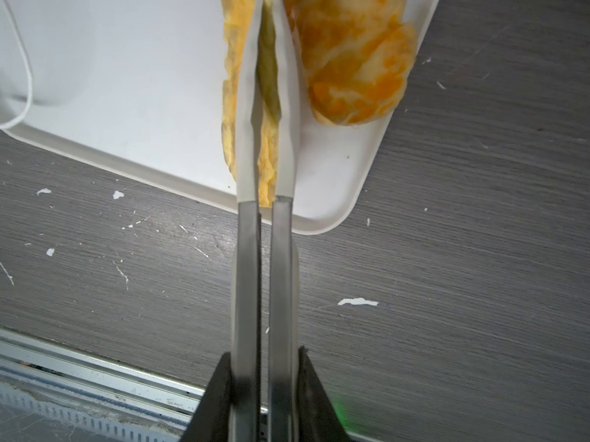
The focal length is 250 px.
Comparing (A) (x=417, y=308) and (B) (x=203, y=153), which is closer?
(B) (x=203, y=153)

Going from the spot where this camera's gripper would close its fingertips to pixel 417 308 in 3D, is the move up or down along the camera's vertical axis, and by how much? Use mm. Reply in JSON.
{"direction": "down", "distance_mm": 21}

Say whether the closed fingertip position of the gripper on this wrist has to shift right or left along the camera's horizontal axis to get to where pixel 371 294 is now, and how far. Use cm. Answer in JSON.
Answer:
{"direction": "right", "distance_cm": 7.9}

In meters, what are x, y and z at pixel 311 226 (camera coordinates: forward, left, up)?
(0.204, -0.012, -0.004)

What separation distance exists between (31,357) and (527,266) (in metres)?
0.522

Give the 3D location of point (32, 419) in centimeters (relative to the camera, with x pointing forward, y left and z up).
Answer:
(29.4, 36.4, -25.9)

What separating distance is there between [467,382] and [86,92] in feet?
1.348

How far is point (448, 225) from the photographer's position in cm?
21.0

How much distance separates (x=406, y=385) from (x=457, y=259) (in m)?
0.132

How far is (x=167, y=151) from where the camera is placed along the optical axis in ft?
0.622

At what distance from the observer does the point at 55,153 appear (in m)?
0.193

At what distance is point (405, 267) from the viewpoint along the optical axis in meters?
0.222

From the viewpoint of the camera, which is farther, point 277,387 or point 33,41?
point 33,41

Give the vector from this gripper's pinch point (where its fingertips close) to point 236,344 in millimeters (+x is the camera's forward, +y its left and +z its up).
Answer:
(-18, 5, 15)

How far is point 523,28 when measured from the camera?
0.172 m

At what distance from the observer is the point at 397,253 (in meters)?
0.218

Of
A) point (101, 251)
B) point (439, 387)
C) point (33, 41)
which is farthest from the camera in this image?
point (439, 387)

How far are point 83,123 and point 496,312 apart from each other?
375 mm

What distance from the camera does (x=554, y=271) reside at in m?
0.221

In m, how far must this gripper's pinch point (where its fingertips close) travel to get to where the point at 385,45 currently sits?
0.150

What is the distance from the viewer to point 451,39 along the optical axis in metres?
0.172

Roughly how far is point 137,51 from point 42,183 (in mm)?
148

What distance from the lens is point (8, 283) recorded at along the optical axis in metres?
0.234

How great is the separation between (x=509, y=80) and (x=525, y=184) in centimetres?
6.9

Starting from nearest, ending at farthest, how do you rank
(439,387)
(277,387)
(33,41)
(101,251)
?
(277,387) → (33,41) → (101,251) → (439,387)

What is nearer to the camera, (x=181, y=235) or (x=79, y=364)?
(x=181, y=235)

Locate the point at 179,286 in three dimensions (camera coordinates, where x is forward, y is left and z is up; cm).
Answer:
(23.1, 11.5, -6.0)
